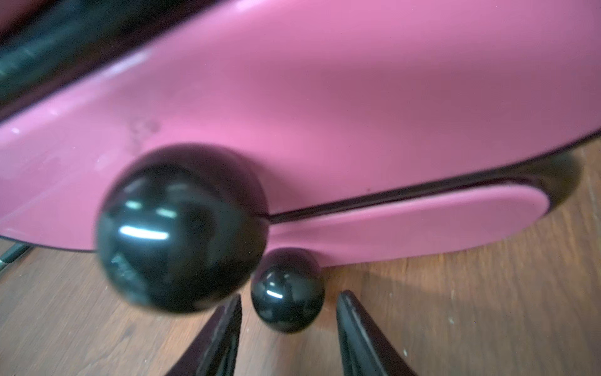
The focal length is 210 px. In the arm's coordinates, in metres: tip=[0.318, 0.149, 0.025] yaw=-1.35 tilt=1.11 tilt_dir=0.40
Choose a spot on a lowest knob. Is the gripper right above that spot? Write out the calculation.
Lowest knob: at (287, 290)
Going straight down, the gripper lands at: (294, 305)
Gap right in the image ≈ 0.006 m (measured parallel to the ground, though from here the point appears left of the landing spot)
Gap up in the image ≈ 0.002 m
Image right, in the arm's axes = (cos(yaw), sin(yaw)) = (cos(-1.35), sin(-1.35)) = (0.219, -0.976)
Image up, in the arm's axes = (-sin(yaw), cos(yaw)) = (0.976, 0.219)
Move = gap right × image right + gap up × image up = 0.006 × (0.219, -0.976) + 0.002 × (0.976, 0.219) = (0.003, -0.005) m
Target = tip + move = (0.318, 0.149) + (0.003, -0.005) = (0.321, 0.144) m
Distance to move = √(0.003² + (-0.005)²) = 0.006 m
Lined up (within 0.02 m)? 0.006 < 0.02, so yes
